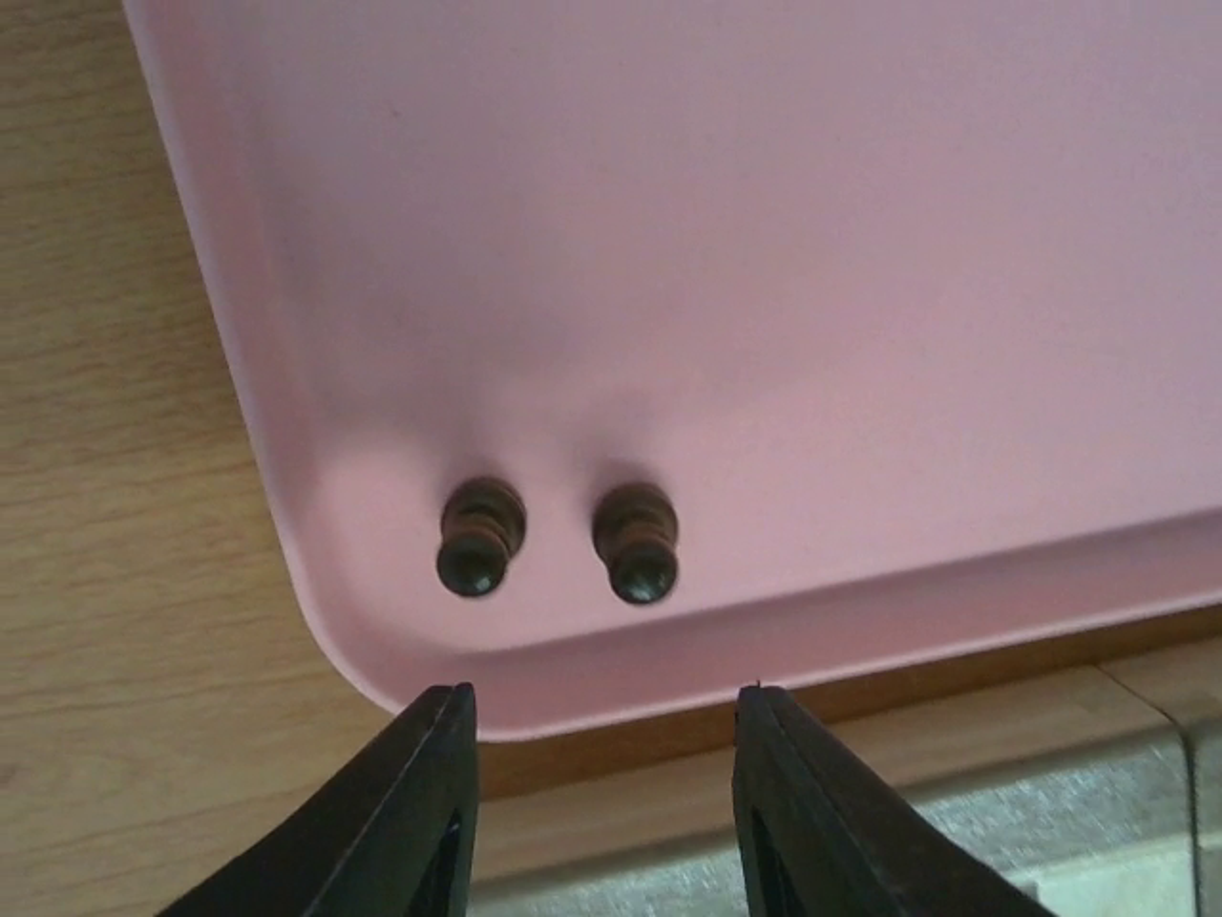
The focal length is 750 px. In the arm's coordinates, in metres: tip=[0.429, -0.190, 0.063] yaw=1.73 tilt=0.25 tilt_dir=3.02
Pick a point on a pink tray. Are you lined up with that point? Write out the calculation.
Pink tray: pixel (854, 272)
Where the gripper would land: (591, 598)
Gap right in the picture ~ 0.046 m
Gap up in the picture ~ 0.059 m
Picture right, in the arm's axes = (cos(yaw), sin(yaw)) = (cos(1.73), sin(1.73)) = (-0.159, 0.987)
Picture up, in the arm's axes = (-sin(yaw), cos(yaw)) = (-0.987, -0.159)
Move = gap right * picture right + gap up * picture up = 0.046 * (-0.159, 0.987) + 0.059 * (-0.987, -0.159) = (-0.066, 0.036) m
Goal = tip + move = (0.429, -0.190) + (-0.066, 0.036) = (0.363, -0.154) m
Distance to move = sqrt((-0.066)**2 + 0.036**2) = 0.075 m
Lined up (within 0.02 m)? 0.075 >= 0.02, so no
